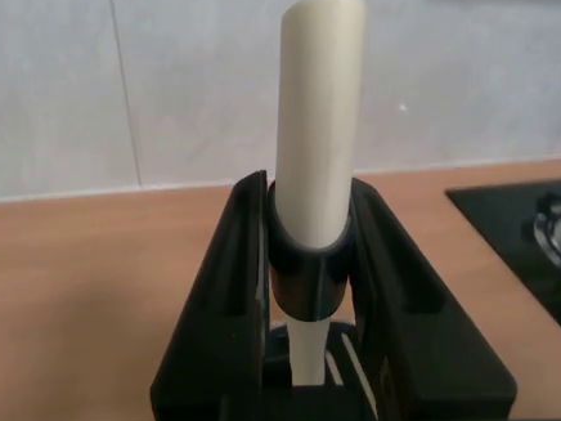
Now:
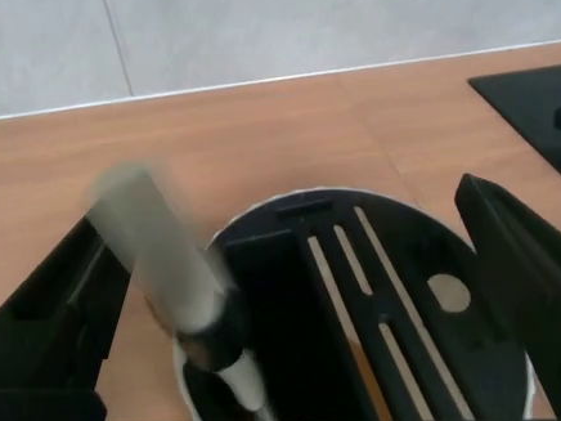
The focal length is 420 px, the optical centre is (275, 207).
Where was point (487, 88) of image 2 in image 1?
[461, 200]
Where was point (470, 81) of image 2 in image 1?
[447, 192]
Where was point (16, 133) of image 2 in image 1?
[29, 213]
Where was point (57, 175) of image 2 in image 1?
[64, 258]
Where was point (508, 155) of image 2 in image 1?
[479, 265]
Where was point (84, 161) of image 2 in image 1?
[91, 246]
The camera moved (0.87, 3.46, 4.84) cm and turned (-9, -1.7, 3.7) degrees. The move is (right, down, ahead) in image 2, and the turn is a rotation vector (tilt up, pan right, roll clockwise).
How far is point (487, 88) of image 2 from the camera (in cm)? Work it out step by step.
Match in image 1: (461, 200)
Lens distortion: small
With the camera's turn undone = (461, 200) rotated by (9, 1.7, -3.7) degrees = (477, 120)
Parallax in y = 120 - 88 = 32 px
Pixels from centre = 120 - 207 = -87 px
Depth = (focal length * move down - pixels from centre * move ahead) / parallax = (420 * 3.46 - (-87) * 4.84) / 32 = (1453.2 - (-421.08)) / 32 = 1874.28 / 32 = 58.6 cm
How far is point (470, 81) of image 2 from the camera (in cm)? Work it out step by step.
Match in image 1: (447, 192)
Lens distortion: small
With the camera's turn undone = (447, 192) rotated by (9, 1.7, -3.7) degrees = (462, 112)
Parallax in y = 112 - 81 = 31 px
Pixels from centre = 112 - 207 = -95 px
Depth = (focal length * move down - pixels from centre * move ahead) / parallax = (420 * 3.46 - (-95) * 4.84) / 31 = (1453.2 - (-459.8)) / 31 = 1913 / 31 = 61.7 cm
